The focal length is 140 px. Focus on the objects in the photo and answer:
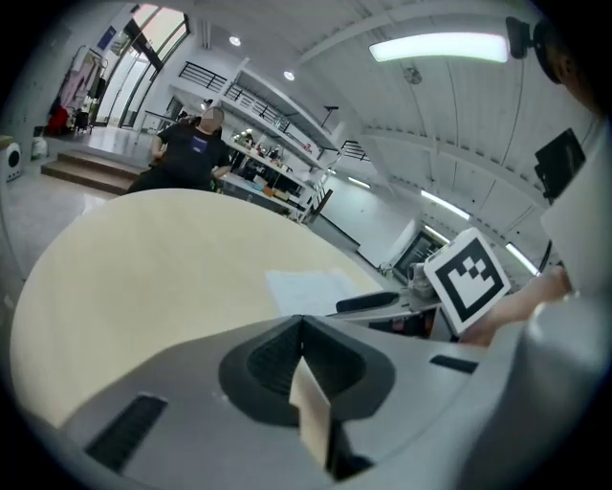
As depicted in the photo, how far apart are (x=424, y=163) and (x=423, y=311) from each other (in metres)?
3.62

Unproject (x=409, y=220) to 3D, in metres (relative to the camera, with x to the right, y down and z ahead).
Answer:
(3.471, -0.805, 4.084)

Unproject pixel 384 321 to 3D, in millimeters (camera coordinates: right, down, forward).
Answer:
(81, 76, 123)

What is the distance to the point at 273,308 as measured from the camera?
221mm

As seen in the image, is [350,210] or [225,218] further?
[350,210]

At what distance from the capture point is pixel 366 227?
16.555 ft

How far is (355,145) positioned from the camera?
4983 mm

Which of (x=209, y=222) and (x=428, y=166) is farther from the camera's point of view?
(x=428, y=166)

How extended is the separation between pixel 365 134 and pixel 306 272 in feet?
11.09

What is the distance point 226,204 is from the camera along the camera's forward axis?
0.47 meters

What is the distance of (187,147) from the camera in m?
0.82

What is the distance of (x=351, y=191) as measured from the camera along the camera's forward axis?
17.968ft

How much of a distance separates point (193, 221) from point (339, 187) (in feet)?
20.66

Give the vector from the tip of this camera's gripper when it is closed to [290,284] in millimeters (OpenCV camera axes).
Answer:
(-36, 30, 186)

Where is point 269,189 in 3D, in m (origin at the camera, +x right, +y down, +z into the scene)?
(-0.501, -0.802, 1.993)

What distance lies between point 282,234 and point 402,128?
2.97m

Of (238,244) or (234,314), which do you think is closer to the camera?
(234,314)

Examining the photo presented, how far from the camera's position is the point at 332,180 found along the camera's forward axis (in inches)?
238.98

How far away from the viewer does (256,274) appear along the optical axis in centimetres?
26.8

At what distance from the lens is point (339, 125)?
2.36 meters

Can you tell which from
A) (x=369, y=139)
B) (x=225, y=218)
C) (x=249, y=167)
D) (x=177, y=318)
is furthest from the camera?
(x=249, y=167)

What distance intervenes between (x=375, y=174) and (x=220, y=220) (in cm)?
529.8

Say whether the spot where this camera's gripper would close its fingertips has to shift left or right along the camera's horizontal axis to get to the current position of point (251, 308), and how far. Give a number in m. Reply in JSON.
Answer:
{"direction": "left", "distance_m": 0.085}

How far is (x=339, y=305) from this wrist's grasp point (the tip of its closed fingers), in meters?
0.12

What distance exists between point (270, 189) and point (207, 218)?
6.068ft

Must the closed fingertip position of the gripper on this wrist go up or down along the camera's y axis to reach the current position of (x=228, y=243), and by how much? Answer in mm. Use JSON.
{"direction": "up", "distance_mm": 57}

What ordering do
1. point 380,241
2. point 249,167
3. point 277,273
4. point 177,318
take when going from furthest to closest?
point 380,241 → point 249,167 → point 277,273 → point 177,318
